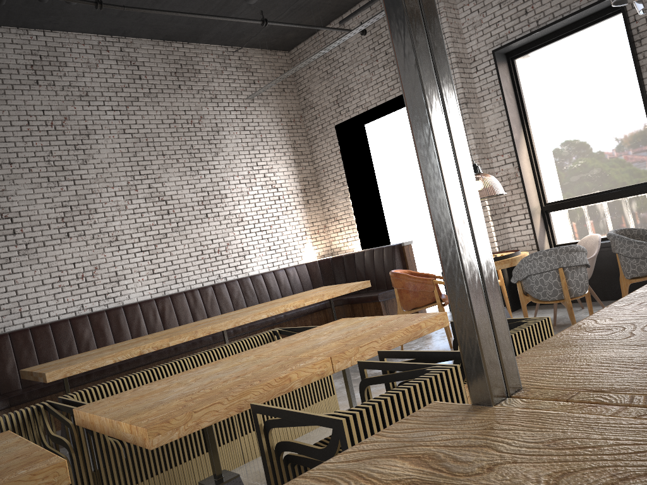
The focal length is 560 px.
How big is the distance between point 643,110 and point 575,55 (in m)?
1.06

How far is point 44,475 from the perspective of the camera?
1987 millimetres

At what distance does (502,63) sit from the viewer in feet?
23.9

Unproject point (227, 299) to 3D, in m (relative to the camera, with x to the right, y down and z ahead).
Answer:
(-1.39, 0.98, 8.10)

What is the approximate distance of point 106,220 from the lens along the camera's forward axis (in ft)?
25.2

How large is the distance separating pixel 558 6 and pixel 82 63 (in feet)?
20.5

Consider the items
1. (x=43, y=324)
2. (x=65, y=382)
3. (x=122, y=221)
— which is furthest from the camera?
(x=122, y=221)

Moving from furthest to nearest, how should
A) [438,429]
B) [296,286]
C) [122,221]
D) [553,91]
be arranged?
[296,286]
[122,221]
[553,91]
[438,429]

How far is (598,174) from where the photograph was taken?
6.81 m

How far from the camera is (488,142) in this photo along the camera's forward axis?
7526mm

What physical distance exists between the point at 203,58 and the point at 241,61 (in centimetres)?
73

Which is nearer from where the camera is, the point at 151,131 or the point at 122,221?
the point at 122,221

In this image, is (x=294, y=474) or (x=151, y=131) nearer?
(x=294, y=474)

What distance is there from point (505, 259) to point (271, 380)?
380cm

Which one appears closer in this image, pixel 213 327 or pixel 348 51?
pixel 213 327

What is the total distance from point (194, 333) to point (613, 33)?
5.80 m

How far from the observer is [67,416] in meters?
3.70

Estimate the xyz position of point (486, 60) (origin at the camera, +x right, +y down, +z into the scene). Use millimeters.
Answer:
(2142, -2241, 7375)

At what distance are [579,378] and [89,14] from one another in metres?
8.05

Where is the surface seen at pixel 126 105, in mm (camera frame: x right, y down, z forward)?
(-2871, -1823, 8147)

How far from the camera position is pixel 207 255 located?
28.2 ft

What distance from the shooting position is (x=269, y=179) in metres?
9.58

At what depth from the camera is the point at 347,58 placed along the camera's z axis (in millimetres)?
9250
